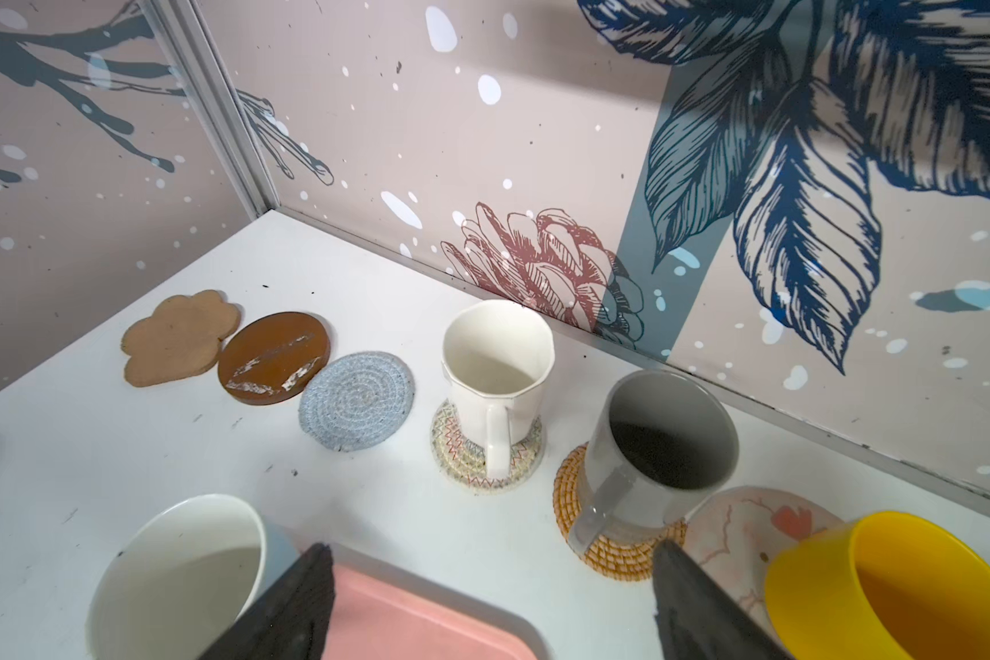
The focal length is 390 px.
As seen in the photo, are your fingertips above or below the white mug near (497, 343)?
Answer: Below
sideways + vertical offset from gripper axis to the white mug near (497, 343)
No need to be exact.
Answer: 0.01 m to the right, 0.06 m down
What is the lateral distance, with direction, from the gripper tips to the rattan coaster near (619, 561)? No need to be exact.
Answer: 0.10 m to the right
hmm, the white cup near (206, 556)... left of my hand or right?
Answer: Left
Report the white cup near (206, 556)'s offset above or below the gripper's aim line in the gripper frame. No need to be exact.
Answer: 0.15 m down
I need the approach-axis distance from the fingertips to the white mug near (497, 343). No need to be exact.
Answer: 0.22 m
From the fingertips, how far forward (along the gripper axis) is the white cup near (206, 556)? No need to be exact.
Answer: 0.11 m
